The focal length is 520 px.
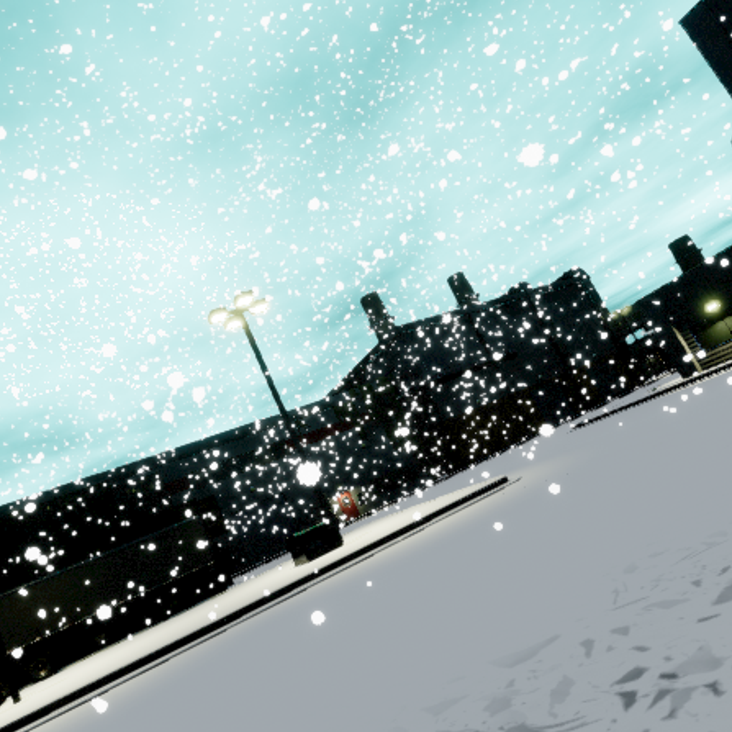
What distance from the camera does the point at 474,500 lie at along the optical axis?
15.7 m

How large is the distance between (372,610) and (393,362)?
169 feet

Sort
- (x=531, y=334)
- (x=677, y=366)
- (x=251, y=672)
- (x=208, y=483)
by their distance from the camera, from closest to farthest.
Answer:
(x=251, y=672), (x=677, y=366), (x=208, y=483), (x=531, y=334)

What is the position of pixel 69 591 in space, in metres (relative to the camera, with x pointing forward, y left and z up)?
(20.48, 12.87, -9.84)

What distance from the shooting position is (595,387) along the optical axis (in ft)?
216

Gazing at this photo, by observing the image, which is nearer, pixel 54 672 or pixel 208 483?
pixel 54 672

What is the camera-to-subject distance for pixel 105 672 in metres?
10.5

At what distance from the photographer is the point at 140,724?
19.2ft

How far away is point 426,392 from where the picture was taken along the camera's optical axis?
178 ft

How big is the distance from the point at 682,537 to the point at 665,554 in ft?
1.32

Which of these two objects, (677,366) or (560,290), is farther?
(560,290)

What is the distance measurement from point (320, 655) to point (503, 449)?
50.6 m

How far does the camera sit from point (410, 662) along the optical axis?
14.0ft

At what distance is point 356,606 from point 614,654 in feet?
17.0

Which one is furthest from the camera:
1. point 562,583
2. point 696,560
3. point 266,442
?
point 266,442

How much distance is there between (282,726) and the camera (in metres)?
3.95

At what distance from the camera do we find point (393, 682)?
3959 mm

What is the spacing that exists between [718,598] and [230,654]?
23.7ft

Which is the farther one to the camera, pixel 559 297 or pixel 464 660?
pixel 559 297

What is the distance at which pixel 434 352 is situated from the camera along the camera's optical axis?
56992mm

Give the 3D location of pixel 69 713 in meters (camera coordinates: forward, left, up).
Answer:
(8.85, 5.70, -6.70)

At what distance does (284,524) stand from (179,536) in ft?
62.5

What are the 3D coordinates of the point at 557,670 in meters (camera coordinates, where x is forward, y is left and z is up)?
(3.12, -1.14, -1.85)
